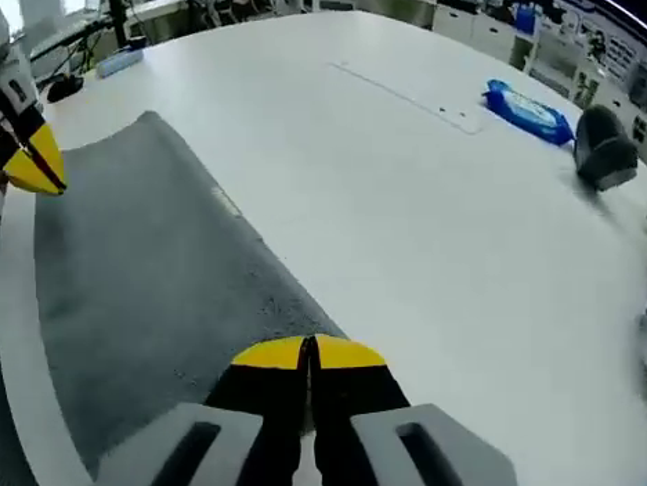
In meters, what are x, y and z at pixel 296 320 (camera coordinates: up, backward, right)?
(-0.048, -0.175, -0.016)

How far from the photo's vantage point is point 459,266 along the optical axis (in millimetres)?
211

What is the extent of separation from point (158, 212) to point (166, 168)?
0.197ft

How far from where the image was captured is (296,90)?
36.5 centimetres

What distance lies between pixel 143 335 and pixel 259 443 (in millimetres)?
140

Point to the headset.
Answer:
(603, 146)

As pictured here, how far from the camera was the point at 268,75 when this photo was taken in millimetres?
396

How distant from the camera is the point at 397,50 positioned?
53.8 cm

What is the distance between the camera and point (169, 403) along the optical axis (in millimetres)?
131

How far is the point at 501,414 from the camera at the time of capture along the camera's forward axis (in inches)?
5.63

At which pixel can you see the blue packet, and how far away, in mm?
[527, 111], 366 mm

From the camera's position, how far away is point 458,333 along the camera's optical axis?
17.9 centimetres

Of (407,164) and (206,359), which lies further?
(407,164)

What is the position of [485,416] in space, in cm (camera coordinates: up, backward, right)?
(-11.5, -14.4, 10.6)

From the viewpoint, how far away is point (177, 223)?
0.688ft

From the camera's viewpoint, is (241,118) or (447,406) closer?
(447,406)

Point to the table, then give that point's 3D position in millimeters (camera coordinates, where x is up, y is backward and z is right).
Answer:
(397,215), at (22, -237, 62)

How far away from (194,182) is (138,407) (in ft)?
0.628

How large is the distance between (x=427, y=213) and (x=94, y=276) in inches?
10.85
